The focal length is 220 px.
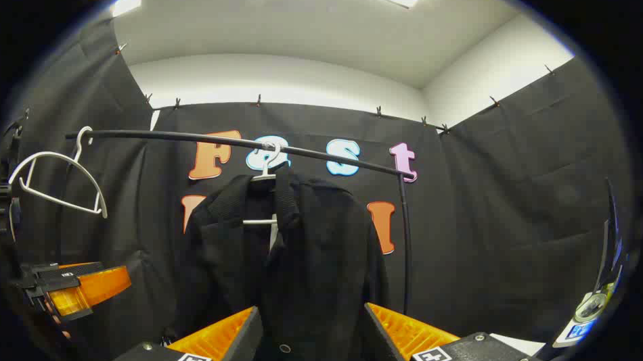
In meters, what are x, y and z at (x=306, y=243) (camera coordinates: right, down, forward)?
(-0.025, 0.119, 0.352)

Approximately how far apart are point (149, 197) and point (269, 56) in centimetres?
229.9

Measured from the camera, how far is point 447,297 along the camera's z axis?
37.17 inches

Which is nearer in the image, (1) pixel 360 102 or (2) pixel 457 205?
(2) pixel 457 205

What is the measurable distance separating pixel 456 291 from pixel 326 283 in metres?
1.164

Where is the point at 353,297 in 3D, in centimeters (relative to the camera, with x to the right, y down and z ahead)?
(5.9, 22.1, 31.6)

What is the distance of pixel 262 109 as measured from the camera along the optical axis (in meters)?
1.343

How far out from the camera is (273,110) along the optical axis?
4.436ft

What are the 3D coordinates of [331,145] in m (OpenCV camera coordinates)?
(0.065, -0.239, 1.296)

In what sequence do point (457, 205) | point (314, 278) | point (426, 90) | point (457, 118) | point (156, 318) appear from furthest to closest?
point (426, 90) → point (457, 118) → point (457, 205) → point (156, 318) → point (314, 278)

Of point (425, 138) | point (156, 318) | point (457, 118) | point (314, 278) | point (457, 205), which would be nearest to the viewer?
point (314, 278)

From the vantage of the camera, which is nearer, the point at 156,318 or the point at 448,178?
the point at 156,318

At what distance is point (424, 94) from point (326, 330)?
10.625 ft

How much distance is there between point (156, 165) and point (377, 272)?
1.261 metres

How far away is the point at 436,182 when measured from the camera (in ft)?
4.226

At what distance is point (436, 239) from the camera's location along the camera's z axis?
1.106m

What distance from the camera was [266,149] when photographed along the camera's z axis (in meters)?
0.488

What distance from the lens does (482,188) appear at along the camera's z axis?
3.600 feet

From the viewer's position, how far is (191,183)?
42.35 inches

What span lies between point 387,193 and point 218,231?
1.008 metres

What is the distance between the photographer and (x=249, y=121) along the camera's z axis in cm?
128.6

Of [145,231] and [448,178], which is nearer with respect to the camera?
[145,231]

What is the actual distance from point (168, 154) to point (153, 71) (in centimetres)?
156.1
